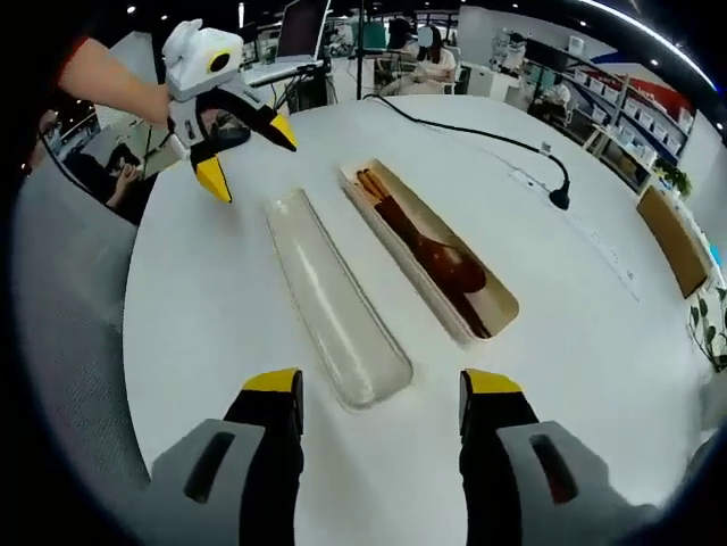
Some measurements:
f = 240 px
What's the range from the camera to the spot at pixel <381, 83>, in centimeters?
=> 181.0cm
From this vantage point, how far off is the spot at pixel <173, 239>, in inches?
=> 8.9in
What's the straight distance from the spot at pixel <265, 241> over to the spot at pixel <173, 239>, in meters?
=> 0.152m
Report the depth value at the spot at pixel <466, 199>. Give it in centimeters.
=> 26.8cm
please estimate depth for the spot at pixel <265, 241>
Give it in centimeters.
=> 22.2cm
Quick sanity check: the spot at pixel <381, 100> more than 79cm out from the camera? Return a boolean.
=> False
